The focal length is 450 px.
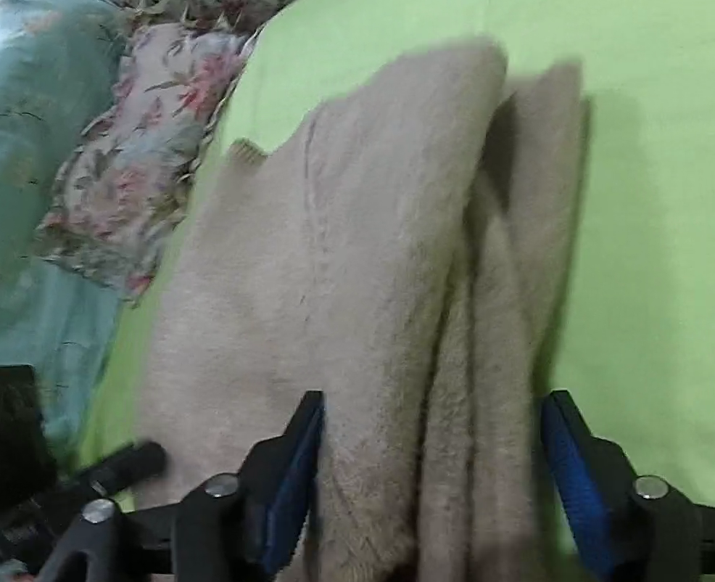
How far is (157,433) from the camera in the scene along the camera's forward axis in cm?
19.5

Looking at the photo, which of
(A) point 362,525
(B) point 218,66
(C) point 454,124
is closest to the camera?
(A) point 362,525

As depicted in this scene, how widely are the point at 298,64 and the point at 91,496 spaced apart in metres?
0.38

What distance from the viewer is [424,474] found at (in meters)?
0.10

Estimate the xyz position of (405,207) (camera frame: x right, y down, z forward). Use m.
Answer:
(0.012, -0.021, 0.111)

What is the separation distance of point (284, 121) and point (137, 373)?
14.05 inches

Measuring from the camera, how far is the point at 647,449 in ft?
0.30

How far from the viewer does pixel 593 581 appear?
0.09 metres

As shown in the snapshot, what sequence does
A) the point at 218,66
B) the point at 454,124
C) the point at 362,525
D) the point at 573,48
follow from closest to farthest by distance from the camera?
1. the point at 362,525
2. the point at 454,124
3. the point at 573,48
4. the point at 218,66

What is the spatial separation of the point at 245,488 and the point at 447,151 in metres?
0.09

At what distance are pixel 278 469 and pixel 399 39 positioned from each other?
268 mm

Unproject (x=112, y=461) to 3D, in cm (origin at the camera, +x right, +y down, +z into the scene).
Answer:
(-12.7, 8.4, 18.8)

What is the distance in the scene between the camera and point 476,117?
114 mm

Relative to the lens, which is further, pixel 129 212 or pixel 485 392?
pixel 129 212

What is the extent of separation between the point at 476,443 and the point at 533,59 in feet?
0.54

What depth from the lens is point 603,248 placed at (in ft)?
0.40

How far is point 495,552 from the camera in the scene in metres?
0.09

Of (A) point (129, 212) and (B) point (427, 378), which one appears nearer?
(B) point (427, 378)

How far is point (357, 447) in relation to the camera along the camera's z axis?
0.10 metres

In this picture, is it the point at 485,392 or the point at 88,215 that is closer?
the point at 485,392

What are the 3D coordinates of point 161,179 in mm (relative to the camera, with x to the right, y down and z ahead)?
(-274, -148, 558)

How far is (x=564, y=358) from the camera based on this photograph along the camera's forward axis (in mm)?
119

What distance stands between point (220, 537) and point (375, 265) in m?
0.07
